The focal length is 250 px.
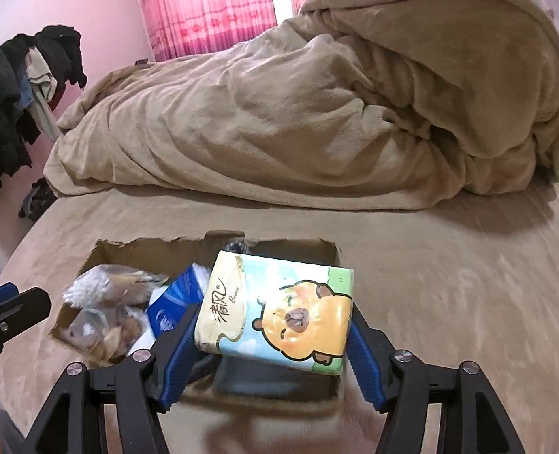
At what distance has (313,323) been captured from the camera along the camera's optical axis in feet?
0.30

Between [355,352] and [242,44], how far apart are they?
705mm

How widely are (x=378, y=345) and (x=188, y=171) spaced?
13.48 inches

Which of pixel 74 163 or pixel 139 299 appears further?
pixel 74 163

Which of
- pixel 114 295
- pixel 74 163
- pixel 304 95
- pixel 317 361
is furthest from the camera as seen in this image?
pixel 74 163

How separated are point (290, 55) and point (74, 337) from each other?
0.40 m

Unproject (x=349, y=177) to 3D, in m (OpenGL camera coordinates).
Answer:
(0.091, 0.065, -0.313)

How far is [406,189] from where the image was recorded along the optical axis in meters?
0.32

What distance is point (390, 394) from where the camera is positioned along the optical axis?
0.06 metres

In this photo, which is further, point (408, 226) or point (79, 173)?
point (79, 173)

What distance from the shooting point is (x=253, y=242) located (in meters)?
0.20

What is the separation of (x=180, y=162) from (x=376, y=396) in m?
0.37

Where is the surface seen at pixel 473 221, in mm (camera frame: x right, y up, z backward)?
(286, 13, -287)

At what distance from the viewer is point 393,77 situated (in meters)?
0.27

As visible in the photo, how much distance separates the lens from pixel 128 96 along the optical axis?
1.375 ft

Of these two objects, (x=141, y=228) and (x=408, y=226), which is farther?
(x=141, y=228)

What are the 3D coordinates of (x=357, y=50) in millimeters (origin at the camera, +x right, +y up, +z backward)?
(110, 247, -273)

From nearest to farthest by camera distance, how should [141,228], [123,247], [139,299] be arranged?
[139,299] → [123,247] → [141,228]

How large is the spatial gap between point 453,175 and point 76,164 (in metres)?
0.74

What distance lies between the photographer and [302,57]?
26.4 cm

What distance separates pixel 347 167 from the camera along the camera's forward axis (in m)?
0.30

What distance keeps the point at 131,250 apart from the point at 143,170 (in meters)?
0.21

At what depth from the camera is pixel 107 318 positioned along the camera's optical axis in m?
0.17
